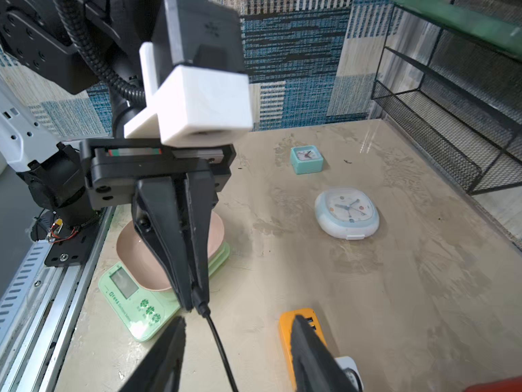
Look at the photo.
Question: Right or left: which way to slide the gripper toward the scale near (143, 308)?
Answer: Left.

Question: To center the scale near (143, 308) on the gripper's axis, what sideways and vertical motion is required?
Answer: 13.8 cm left, then 18.6 cm down.

